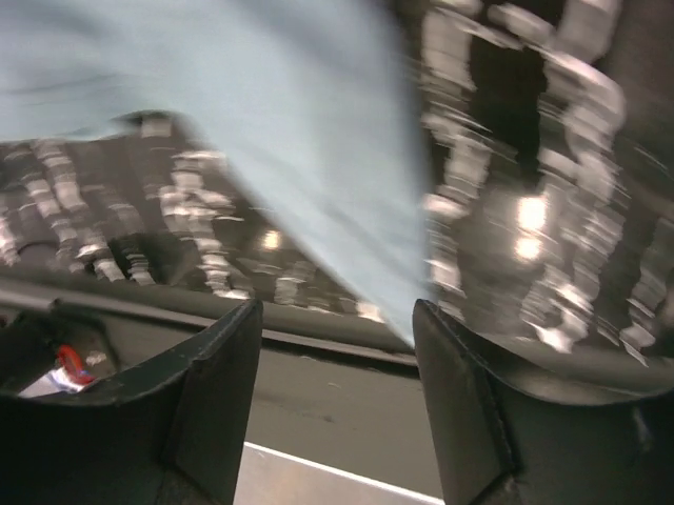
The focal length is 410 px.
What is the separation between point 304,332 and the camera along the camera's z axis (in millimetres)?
293

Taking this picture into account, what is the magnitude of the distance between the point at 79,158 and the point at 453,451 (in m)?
0.31

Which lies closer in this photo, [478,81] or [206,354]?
[206,354]

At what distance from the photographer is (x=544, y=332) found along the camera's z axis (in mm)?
220

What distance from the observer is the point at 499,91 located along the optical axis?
174 millimetres

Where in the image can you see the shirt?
(284, 126)

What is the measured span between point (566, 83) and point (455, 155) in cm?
5.2

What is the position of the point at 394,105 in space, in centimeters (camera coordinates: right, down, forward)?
(2.5, -7.1, 19.3)

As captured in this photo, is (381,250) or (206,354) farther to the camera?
(381,250)

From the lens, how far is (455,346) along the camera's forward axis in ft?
0.33

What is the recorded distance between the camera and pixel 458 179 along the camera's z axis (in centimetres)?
19.8

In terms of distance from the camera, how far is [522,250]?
20.3cm

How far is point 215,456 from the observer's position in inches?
3.79

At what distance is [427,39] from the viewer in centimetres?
17.5

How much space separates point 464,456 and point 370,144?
0.15m

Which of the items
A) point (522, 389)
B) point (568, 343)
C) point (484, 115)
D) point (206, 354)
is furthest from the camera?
point (568, 343)

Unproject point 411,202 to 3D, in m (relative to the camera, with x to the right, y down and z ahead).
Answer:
(0.036, -0.028, 0.213)

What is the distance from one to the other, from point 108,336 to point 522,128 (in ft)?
1.28
